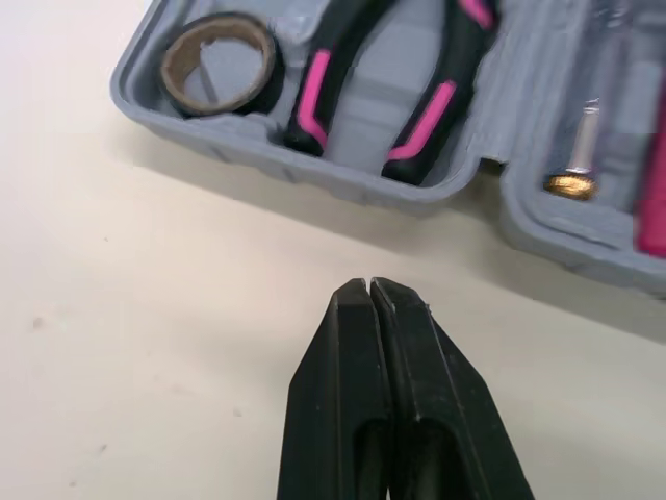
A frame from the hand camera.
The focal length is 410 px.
Could you tell me how far apart pixel (x=96, y=461) and pixel (x=293, y=120) really are? around 116 mm
At what distance from the camera does pixel (x=195, y=301) appear? around 127 mm
From the camera's viewpoint, is pixel (x=332, y=320) closer in than pixel (x=293, y=120)? yep
What depth would a depth sensor at the camera report for pixel (x=169, y=82)? around 131 mm
quick q: pixel (x=96, y=461) under 190 mm from the cam? yep
i need the depth for pixel (x=364, y=121) around 127 mm
Find out if pixel (x=357, y=163) is farther than 200 mm from the camera nope
